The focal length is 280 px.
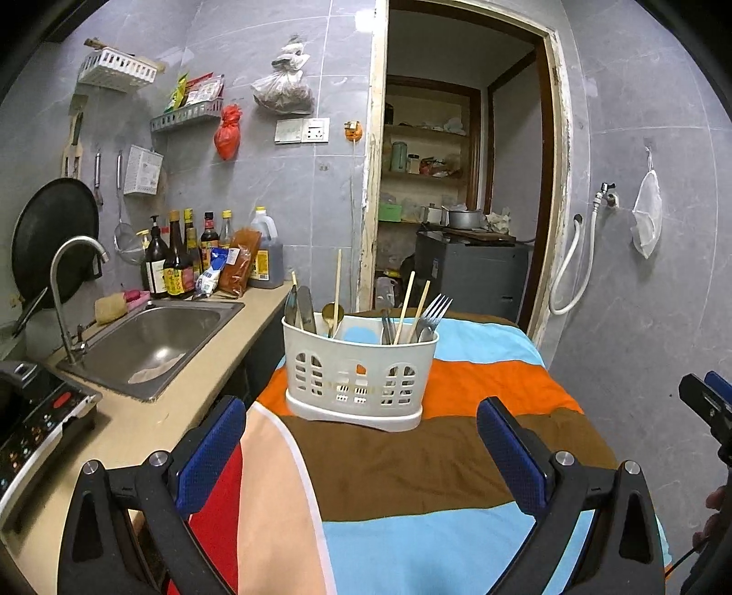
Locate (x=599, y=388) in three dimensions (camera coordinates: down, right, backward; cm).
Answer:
(24.3, 82.8, -69.7)

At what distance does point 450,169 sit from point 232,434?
231.7 cm

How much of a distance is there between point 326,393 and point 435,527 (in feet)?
0.65

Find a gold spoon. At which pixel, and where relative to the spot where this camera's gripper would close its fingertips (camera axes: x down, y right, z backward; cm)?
(329, 313), offset (-4.1, -4.1, -22.8)

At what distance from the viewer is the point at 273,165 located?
77.0 cm

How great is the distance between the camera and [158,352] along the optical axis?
2.184ft

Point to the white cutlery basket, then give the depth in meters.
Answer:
(357,366), 0.309 meters

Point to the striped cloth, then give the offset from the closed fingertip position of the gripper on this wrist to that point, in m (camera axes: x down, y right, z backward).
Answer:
(412, 462), offset (0.130, 0.058, -0.160)

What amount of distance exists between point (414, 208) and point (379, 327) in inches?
75.81

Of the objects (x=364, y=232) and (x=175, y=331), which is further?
(x=364, y=232)

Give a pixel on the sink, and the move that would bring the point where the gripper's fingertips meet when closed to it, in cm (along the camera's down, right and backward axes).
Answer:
[155,338], offset (2.4, -60.4, -53.5)

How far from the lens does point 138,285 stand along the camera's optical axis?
716 millimetres

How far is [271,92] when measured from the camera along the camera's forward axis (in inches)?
23.29

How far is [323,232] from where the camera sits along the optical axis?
863 millimetres

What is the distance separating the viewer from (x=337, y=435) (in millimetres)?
326

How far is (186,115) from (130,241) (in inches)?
17.36

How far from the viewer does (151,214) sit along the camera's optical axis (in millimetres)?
715

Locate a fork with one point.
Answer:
[435, 306]

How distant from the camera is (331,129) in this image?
28.59 inches

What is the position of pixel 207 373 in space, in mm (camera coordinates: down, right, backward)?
(92, -259, -419)

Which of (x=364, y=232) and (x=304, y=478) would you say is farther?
(x=364, y=232)

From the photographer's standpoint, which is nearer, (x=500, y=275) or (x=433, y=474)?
(x=433, y=474)
